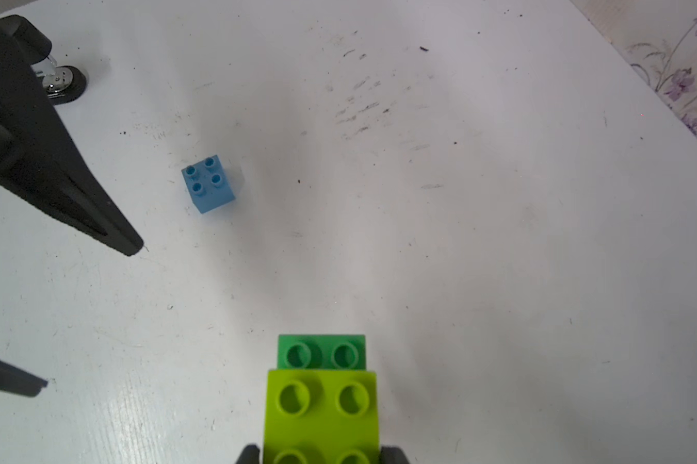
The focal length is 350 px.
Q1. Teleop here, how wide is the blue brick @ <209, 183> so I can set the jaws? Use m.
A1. 0.030

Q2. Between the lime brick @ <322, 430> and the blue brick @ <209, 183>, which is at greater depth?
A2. blue brick

